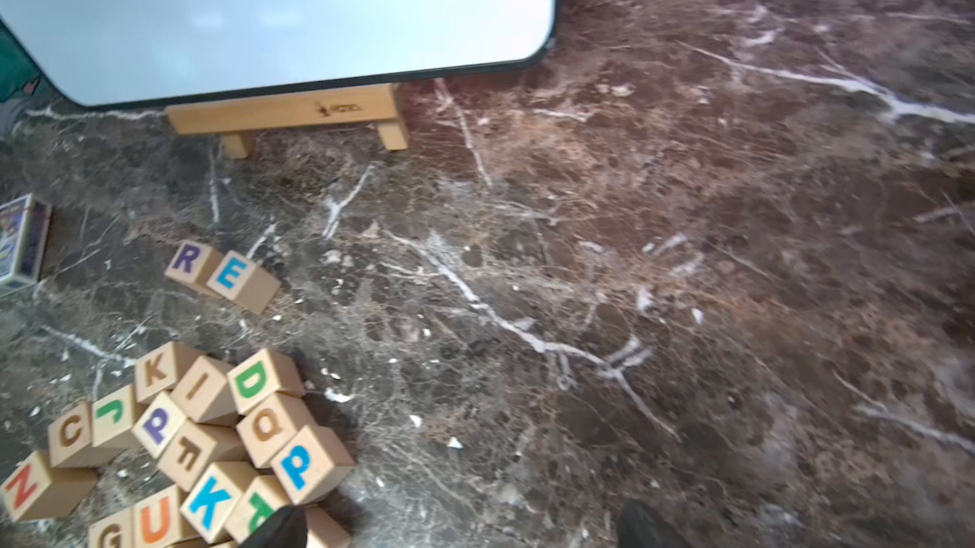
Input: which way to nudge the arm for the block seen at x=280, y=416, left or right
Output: left
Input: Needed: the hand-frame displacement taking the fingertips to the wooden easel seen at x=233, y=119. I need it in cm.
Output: 17.5 left, then 9.0 up, then 24.9 forward
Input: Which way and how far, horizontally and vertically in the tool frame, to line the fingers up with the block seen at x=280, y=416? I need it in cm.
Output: 10.6 left, then 5.8 down
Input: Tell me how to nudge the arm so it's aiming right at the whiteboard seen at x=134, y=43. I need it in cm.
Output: 24.5 left, then 13.7 up
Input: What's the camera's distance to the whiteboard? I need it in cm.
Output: 27.1
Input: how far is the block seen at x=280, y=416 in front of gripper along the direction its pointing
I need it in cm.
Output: 10.3
